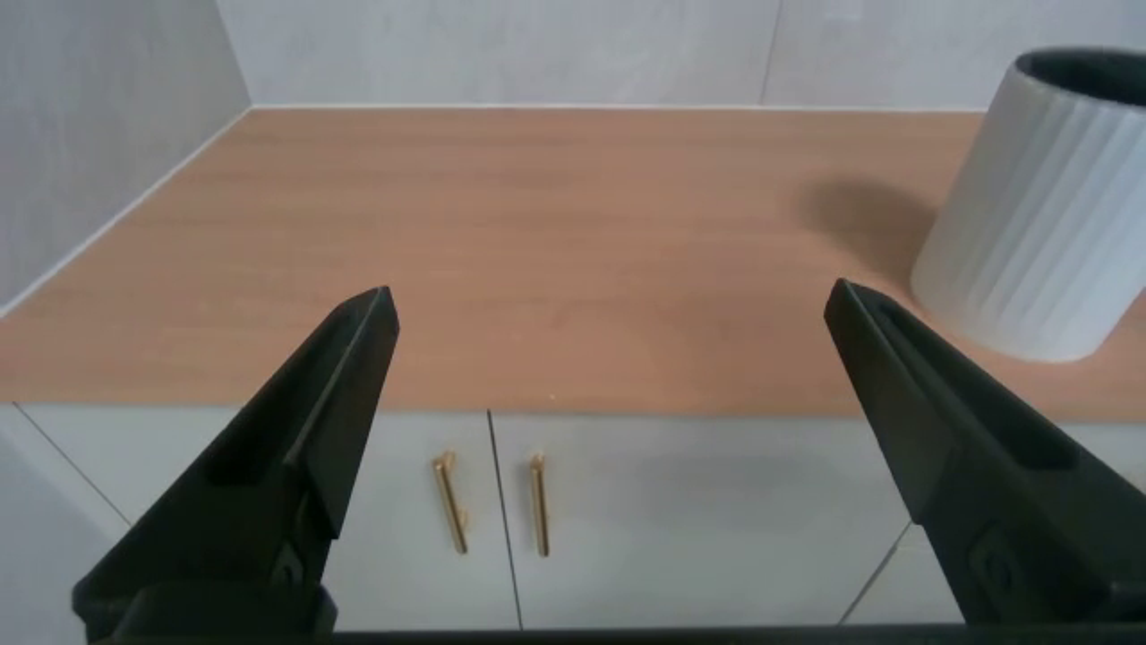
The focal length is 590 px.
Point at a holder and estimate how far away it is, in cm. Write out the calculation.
Position in the image: (1050, 197)
Opposite edges: (994, 349), (1136, 52)
Size in the image = sqrt((1136 - 994)**2 + (349 - 52)**2) = 329 px
Actual size ~ 23.9 cm
Depth = focal length * actual size / size in the image = 590 * 23.9 / 329 = 42.9 cm
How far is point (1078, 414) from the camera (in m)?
0.43
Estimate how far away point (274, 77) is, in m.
0.87
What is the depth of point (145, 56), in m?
0.67
